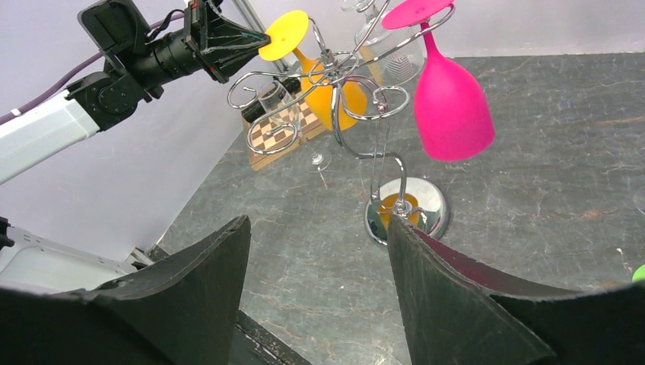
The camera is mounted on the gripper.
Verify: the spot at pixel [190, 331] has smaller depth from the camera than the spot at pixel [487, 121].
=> yes
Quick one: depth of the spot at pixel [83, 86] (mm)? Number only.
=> 405
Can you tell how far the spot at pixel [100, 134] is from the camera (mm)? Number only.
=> 760
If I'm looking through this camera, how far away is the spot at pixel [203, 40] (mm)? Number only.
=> 415
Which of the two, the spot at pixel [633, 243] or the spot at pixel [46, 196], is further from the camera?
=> spot at pixel [46, 196]
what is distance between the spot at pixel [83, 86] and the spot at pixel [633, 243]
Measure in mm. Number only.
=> 718
